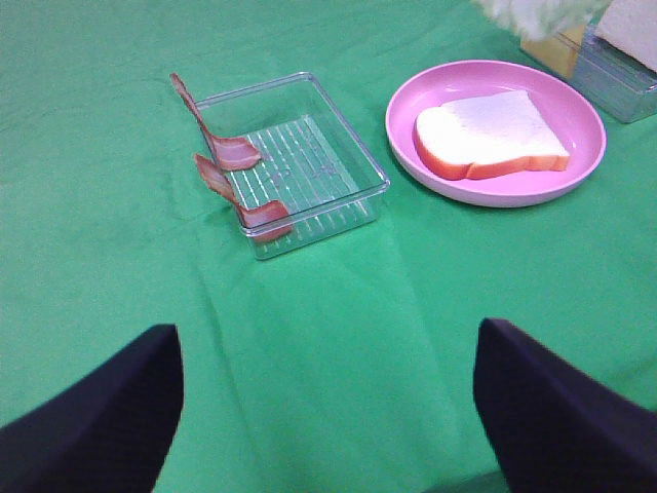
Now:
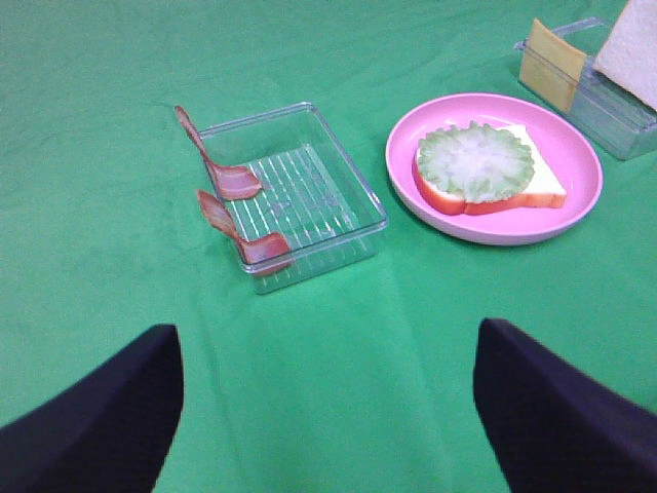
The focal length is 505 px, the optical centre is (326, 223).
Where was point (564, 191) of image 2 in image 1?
[567, 153]
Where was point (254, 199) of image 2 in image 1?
[253, 170]
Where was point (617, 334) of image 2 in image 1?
[623, 291]
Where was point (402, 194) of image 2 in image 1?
[403, 160]
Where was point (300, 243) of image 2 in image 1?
[299, 208]
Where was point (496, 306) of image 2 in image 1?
[500, 267]
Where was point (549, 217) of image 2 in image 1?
[552, 178]
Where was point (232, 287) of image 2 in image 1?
[233, 254]
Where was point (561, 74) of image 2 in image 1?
[562, 39]
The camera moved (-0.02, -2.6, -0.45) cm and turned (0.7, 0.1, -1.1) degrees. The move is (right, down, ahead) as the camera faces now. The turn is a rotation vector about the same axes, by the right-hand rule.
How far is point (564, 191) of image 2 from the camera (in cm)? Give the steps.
In image 1: (567, 153)
Lens distortion: small
Corrected for the turn = (567, 153) rotated by (-0.7, -0.1, 1.1) degrees = (567, 164)
Shift in y = 164 − 191 = -27 px
Pixels from centre = 164 − 223 = -59 px
Depth = (focal length × move down − pixels from centre × move ahead) ÷ shift = (505 × (-2.6) − (-59) × (-0.45)) ÷ (-27) = (-1313 − 26.55) ÷ (-27) = -1339.55 ÷ (-27) = 49.6 cm
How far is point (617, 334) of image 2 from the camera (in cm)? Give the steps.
In image 1: (623, 291)
Lens distortion: small
Corrected for the turn = (623, 291) rotated by (-0.7, -0.1, 1.1) degrees = (621, 303)
Shift in y = 303 − 334 = -31 px
Pixels from centre = 303 − 223 = 80 px
Depth = (focal length × move down − pixels from centre × move ahead) ÷ shift = (505 × (-2.6) − 80 × (-0.45)) ÷ (-31) = (-1313 − (-36)) ÷ (-31) = -1277 ÷ (-31) = 41.2 cm
